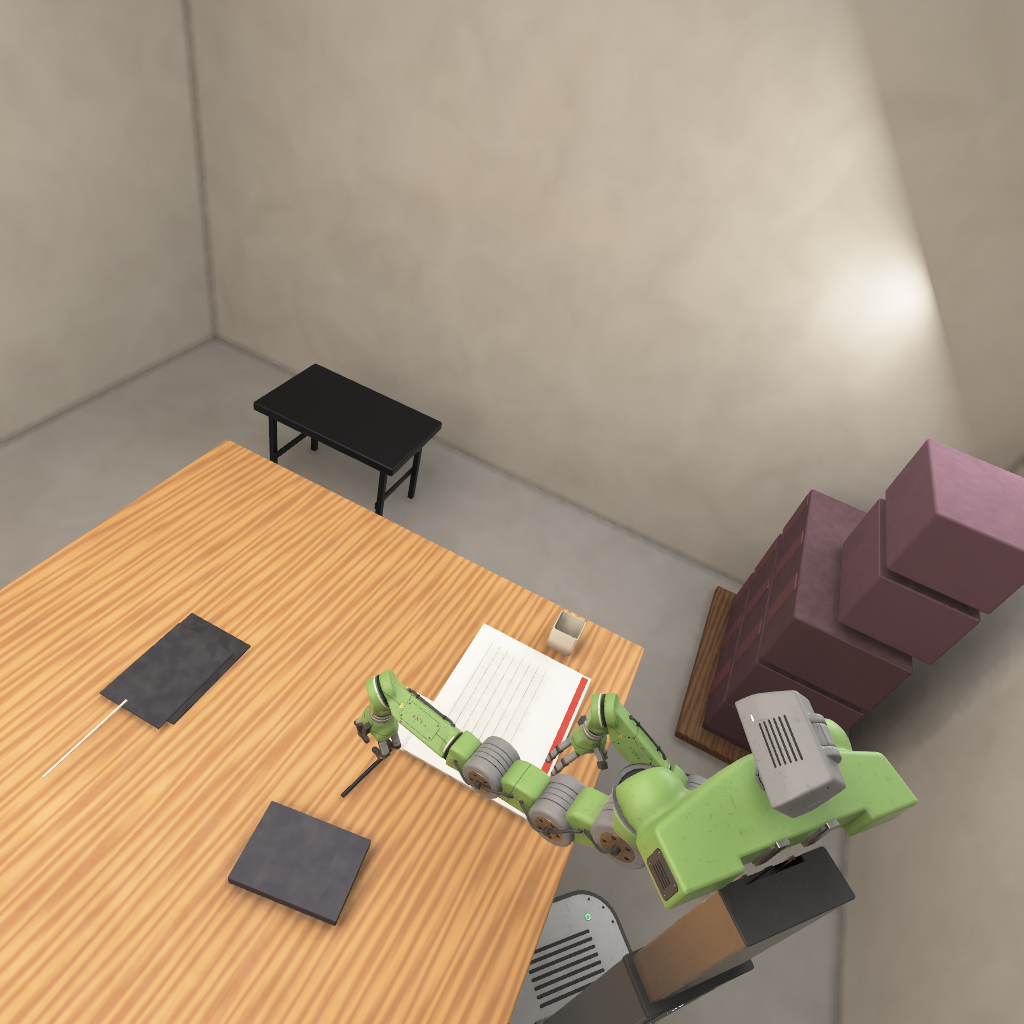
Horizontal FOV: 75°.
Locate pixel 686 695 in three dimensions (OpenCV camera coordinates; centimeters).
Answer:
(82.5, 86.8, 312.9)

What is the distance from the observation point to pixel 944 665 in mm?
2696

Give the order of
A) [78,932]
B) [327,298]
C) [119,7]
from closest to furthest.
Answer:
[78,932] < [119,7] < [327,298]

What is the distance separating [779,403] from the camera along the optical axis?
3.15 m

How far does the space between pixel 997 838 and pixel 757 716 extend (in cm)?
153.3

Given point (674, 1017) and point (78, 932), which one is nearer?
point (78, 932)

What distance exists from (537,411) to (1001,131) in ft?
7.37

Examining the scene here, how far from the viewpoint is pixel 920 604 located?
2266 millimetres

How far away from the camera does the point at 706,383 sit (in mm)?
3236

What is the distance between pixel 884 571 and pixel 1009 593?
353 mm

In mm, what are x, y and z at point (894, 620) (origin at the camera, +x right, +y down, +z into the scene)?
(1354, 384, 2342)

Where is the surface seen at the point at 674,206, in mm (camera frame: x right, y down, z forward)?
(700, -1316, 2850)

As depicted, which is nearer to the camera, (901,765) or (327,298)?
(901,765)

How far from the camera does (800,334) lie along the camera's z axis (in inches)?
115.49

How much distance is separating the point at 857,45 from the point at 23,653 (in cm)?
330.1

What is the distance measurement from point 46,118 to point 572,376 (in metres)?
2.63

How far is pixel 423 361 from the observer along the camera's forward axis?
12.661 feet

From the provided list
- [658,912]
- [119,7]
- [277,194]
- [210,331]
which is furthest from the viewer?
[210,331]

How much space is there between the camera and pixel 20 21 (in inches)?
103.77

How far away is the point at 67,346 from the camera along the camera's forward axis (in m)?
3.46

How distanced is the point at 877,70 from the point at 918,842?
2.73 metres

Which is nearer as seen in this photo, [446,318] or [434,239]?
[434,239]

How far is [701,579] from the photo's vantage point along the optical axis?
3783mm
